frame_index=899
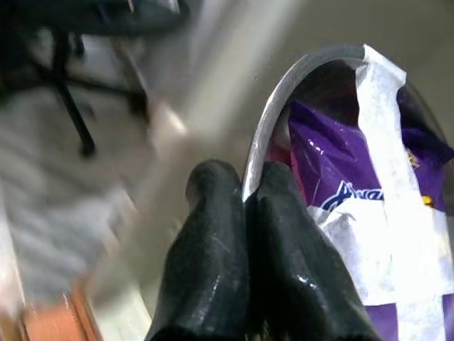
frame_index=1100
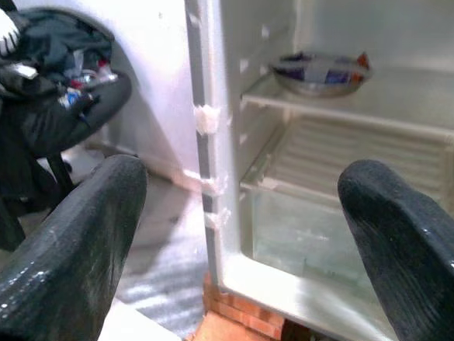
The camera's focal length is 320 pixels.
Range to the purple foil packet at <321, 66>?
around 51.1 cm
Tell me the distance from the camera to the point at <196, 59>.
around 39.4 cm
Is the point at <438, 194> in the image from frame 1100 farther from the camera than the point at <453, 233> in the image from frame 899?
yes
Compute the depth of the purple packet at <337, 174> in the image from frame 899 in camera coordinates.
around 11.4 cm
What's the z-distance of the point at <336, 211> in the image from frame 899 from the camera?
around 10.9 cm
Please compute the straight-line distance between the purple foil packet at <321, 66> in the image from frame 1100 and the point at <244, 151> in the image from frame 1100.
around 18.9 cm
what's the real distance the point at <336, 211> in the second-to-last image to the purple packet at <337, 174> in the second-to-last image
around 1.4 cm
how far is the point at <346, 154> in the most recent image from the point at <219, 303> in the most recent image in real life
around 46.4 cm
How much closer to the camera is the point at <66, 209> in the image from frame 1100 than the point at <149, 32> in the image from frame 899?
68.4 cm
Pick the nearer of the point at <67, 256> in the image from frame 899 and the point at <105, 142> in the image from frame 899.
the point at <67, 256> in the image from frame 899
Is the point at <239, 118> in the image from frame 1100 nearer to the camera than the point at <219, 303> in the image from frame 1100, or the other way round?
the point at <239, 118> in the image from frame 1100
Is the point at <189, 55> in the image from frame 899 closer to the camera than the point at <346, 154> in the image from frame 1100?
no
